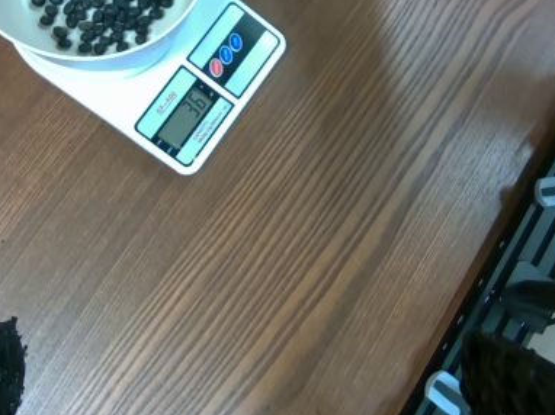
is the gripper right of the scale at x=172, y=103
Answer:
yes
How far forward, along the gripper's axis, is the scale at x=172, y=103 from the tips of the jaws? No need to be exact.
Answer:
approx. 30 cm
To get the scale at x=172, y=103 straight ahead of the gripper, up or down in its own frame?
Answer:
down
